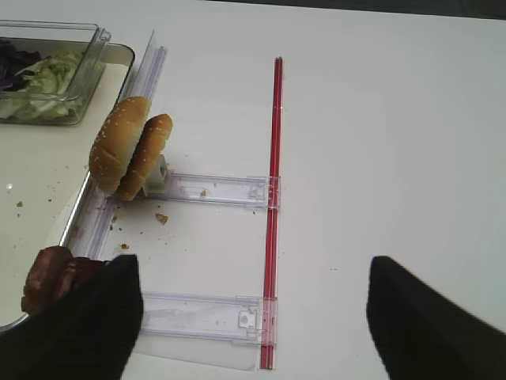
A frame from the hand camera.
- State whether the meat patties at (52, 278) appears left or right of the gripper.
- left
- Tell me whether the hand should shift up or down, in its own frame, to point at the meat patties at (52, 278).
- down
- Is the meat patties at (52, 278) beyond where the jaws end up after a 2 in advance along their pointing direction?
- yes
